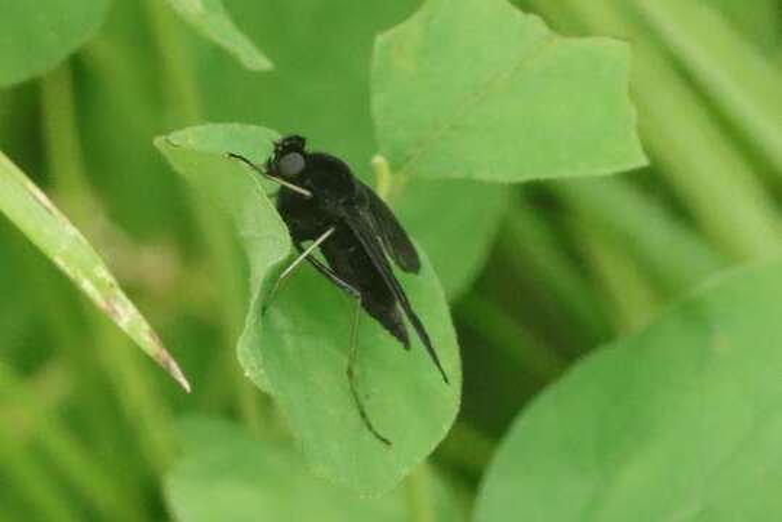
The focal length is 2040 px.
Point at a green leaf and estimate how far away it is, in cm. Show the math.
Position in the image: (324, 334)
Endpoints: (190, 128), (414, 464)
Apparent span = √((414 − 190)² + (464 − 128)²) = 404 px
Real span ≈ 1.4 cm
Distance = focal length × real span / apparent span = 2040 × 1.4 / 404 = 7.1 cm
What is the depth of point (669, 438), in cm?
8.5
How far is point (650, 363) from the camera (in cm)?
8.8
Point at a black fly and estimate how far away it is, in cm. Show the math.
Position in the image: (346, 244)
Endpoints: (287, 137), (444, 380)
Apparent span = √((444 − 287)² + (380 − 137)²) = 289 px
Real span ≈ 1.1 cm
Distance = focal length × real span / apparent span = 2040 × 1.1 / 289 = 7.8 cm
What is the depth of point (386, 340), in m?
0.076
